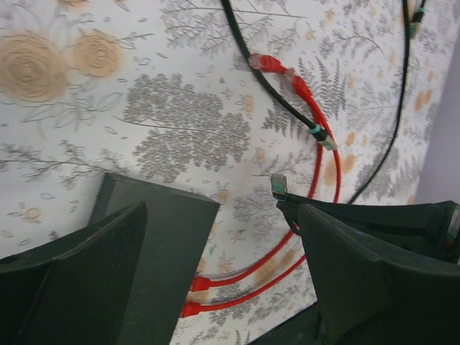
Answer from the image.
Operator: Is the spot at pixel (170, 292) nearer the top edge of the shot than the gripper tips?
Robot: no
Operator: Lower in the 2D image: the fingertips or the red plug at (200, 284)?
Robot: the red plug at (200, 284)
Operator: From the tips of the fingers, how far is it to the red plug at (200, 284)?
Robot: 0.161 meters
